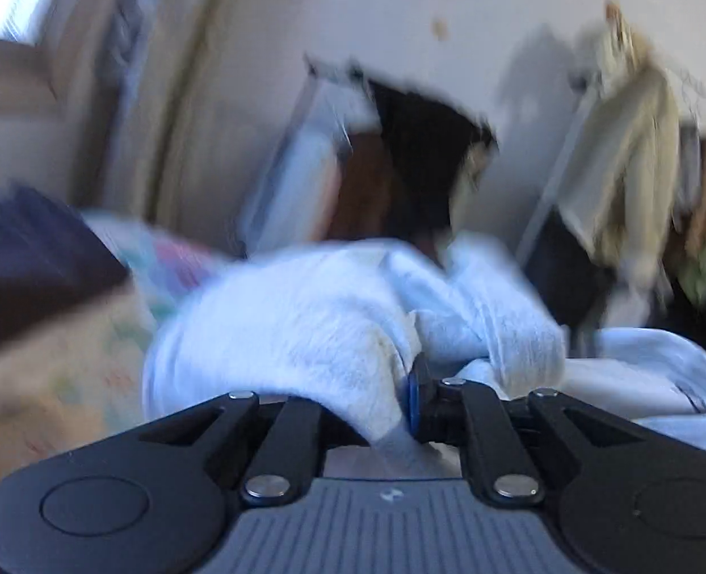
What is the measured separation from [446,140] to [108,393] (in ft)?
3.286

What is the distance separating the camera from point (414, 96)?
1.050m

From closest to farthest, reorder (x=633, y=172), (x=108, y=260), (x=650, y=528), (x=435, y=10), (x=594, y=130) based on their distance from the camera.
1. (x=650, y=528)
2. (x=108, y=260)
3. (x=633, y=172)
4. (x=594, y=130)
5. (x=435, y=10)

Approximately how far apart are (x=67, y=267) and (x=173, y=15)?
966 millimetres

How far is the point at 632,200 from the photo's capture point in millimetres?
955

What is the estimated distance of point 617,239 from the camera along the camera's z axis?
108.8 centimetres

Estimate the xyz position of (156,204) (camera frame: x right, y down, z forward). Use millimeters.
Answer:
(-643, -259, 1264)

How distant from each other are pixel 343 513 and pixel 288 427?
0.089 ft

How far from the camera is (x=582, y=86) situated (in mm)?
1124

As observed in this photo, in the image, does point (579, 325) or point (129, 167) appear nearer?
point (129, 167)

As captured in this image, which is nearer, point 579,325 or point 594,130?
point 594,130

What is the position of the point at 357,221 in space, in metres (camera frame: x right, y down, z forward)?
(0.011, -0.183, 1.176)

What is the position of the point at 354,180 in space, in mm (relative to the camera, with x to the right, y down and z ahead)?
(3, -286, 1125)

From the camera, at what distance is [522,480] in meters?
0.061

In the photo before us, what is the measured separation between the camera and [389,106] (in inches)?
42.36

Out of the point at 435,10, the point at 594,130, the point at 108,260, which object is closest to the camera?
the point at 108,260

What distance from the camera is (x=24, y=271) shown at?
1.097 ft

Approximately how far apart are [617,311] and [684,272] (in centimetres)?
31.8

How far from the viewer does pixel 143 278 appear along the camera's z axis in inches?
27.52

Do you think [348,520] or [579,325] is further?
[579,325]

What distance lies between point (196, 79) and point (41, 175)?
0.577 meters

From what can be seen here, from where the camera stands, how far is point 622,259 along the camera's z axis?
1.032 meters

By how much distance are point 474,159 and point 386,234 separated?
0.331m
